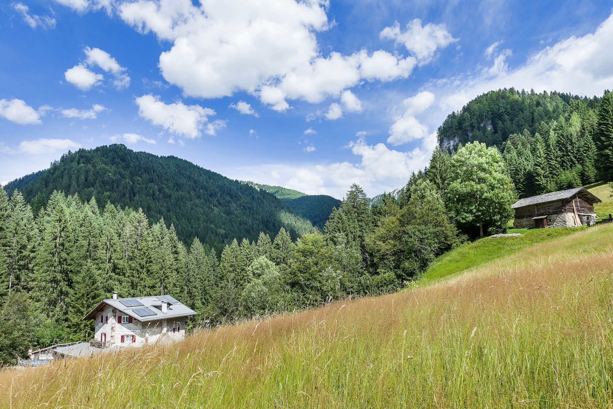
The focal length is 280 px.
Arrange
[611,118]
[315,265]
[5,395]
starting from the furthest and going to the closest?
[611,118], [315,265], [5,395]

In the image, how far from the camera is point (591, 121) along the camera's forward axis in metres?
75.3

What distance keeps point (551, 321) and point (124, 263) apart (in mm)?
59776

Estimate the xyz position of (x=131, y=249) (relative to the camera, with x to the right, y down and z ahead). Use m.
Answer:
(-36.44, 9.36, 58.34)

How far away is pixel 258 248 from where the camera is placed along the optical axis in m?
75.9

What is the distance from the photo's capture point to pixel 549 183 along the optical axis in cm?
6412

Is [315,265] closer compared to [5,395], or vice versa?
[5,395]

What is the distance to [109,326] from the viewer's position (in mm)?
34906

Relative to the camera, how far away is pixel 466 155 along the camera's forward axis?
37.5 metres

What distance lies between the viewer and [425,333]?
12.2 feet

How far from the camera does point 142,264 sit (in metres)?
52.0

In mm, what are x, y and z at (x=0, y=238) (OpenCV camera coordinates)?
(-42276, 4742, 38812)

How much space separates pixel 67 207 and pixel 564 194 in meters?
98.3

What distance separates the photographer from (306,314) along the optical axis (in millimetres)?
6789

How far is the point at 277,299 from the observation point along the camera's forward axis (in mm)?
38188

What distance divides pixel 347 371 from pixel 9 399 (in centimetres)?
363

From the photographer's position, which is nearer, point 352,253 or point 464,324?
point 464,324

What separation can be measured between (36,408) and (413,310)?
5.34m

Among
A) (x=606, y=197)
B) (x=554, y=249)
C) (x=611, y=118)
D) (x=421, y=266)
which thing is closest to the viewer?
(x=554, y=249)

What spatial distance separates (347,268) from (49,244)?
155ft

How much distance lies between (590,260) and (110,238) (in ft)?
216

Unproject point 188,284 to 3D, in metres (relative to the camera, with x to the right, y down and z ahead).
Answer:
(-26.76, 18.18, 63.62)

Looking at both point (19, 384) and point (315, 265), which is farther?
point (315, 265)
